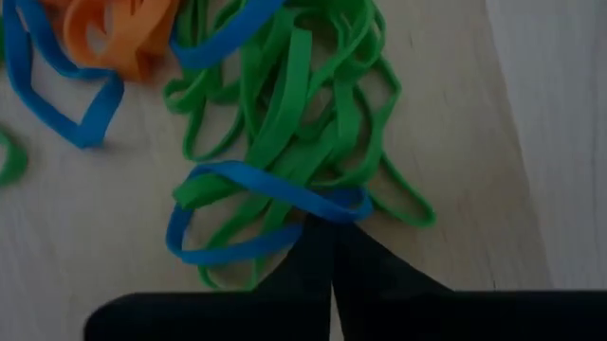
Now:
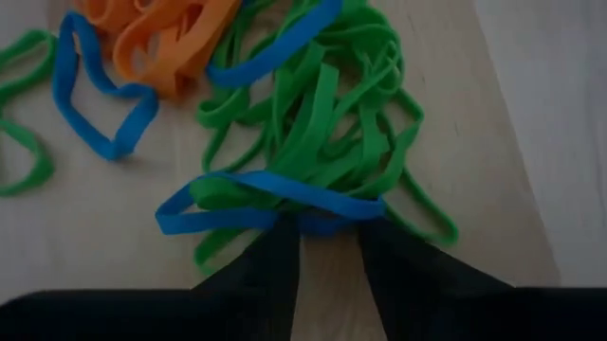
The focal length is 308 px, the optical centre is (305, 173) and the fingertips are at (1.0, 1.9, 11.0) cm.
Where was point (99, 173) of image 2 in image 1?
[75, 161]
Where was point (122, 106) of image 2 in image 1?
[86, 87]
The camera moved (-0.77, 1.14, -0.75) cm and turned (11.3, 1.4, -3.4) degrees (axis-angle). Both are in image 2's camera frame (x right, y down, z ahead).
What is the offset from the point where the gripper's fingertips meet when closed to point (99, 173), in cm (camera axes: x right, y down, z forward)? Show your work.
In image 1: (75, 161)
Lens distortion: small
Without the rotation = (75, 161) rotated by (-11.3, -1.4, 3.4) degrees = (61, 208)
Parallax in x = 61 − 99 = -38 px
Pixels from centre = 61 − 305 = -244 px
Depth = (focal length × move right − pixels from centre × move ahead) ÷ parallax = (308 × (-0.77) − (-244) × (-0.75)) ÷ (-38) = (-237.16 − 183) ÷ (-38) = -420.16 ÷ (-38) = 11.1 cm
Right of the camera = (x − centre x) × depth ÷ focal length = (99 − 305) × 11.1 ÷ 308 = -7.4 cm
Down from the camera = (y − centre y) × depth ÷ focal length = (173 − 173) × 11.1 ÷ 308 = 0.0 cm
From the fingertips = (right, down, depth) − fingertips = (-7.4, 0.0, 11.1) − (1.0, 1.9, 11.0) = (-8.4, -1.9, 0.1) cm
Between the fingers? no
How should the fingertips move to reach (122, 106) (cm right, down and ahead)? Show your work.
In image 1: (86, 87)
Lens distortion: small
Without the rotation = (86, 87) rotated by (-11.3, -1.4, 3.4) degrees = (87, 136)
Parallax in x = 87 − 122 = -35 px
Pixels from centre = 87 − 305 = -218 px
Depth = (focal length × move right − pixels from centre × move ahead) ÷ parallax = (308 × (-0.77) − (-218) × (-0.75)) ÷ (-35) = (-237.16 − 163.5) ÷ (-35) = -400.66 ÷ (-35) = 11.4 cm
Right of the camera = (x − centre x) × depth ÷ focal length = (122 − 305) × 11.4 ÷ 308 = -6.8 cm
Down from the camera = (y − centre y) × depth ÷ focal length = (106 − 173) × 11.4 ÷ 308 = -2.5 cm
From the fingertips = (right, down, depth) − fingertips = (-6.8, -2.5, 11.4) − (1.0, 1.9, 11.0) = (-7.8, -4.4, 0.4) cm
Between the fingers? no
